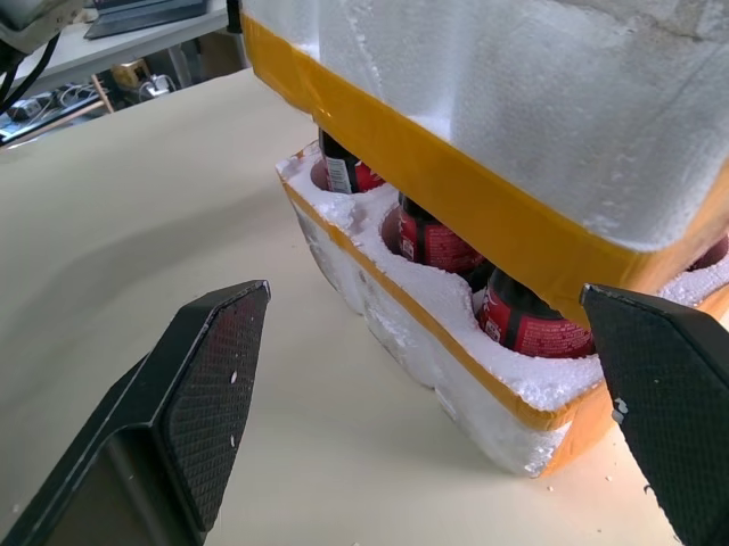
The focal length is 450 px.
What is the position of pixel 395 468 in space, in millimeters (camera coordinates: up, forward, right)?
(-109, 248, 21)

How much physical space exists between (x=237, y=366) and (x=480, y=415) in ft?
0.54

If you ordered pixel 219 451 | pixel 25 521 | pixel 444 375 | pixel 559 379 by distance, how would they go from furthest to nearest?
pixel 444 375 > pixel 559 379 > pixel 219 451 > pixel 25 521

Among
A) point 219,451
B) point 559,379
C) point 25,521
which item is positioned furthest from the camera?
point 559,379

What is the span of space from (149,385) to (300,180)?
9.15 inches

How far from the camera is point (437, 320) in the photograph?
7.69 inches

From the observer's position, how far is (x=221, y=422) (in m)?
0.07

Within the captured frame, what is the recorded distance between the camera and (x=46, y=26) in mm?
306

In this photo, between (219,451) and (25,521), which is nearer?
(25,521)

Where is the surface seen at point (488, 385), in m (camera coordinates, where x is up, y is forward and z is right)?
(-0.046, 0.182, 0.053)

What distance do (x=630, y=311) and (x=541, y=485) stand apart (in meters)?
0.18

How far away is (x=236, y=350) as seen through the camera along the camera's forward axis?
0.08 m

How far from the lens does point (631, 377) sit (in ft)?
0.27

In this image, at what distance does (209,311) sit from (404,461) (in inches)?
8.05

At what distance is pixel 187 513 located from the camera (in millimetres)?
65

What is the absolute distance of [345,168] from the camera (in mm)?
255

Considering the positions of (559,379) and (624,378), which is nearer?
(624,378)

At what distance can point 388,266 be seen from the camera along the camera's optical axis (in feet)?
0.73

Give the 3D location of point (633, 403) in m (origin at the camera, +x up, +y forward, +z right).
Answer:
(-0.024, 0.081, 0.050)

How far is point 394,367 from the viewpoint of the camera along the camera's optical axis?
29.0 cm

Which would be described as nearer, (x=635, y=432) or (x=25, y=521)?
(x=25, y=521)

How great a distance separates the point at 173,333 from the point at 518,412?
139 mm

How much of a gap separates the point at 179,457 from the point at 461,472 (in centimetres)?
21.3
